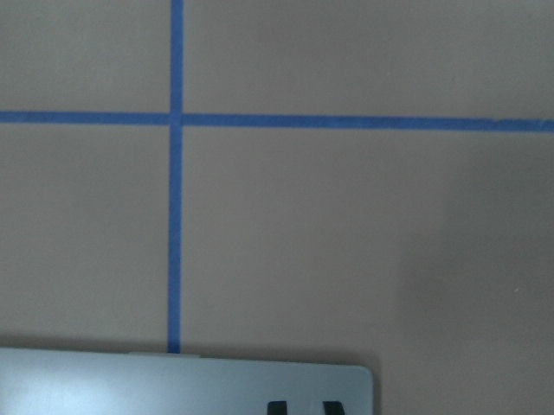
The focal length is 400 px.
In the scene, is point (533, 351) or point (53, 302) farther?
point (53, 302)

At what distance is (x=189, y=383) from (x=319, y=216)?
154 millimetres

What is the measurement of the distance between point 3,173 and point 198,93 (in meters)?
0.17

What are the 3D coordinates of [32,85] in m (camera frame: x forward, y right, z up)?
(0.309, -0.188, 0.096)

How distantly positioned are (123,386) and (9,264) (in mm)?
130

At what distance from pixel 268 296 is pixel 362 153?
0.412 ft

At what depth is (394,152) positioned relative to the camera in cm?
29.2

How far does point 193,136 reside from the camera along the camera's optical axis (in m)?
0.30

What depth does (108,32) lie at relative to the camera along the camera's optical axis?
305 mm

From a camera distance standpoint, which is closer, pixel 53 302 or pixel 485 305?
pixel 485 305

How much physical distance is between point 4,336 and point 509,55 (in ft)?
1.42

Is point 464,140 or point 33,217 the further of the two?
point 33,217

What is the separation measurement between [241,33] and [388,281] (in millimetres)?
212

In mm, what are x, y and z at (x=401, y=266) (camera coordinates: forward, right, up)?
(291, 89, -41)

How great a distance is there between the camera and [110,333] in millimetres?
305

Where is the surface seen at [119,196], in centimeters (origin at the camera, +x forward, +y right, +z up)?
(30.5, -11.9, 1.0)

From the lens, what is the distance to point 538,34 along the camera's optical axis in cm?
28.5

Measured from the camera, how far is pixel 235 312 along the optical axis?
0.30 meters

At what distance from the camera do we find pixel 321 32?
0.967 feet

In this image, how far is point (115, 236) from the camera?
1.000ft

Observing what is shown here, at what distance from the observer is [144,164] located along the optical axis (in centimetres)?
30.3
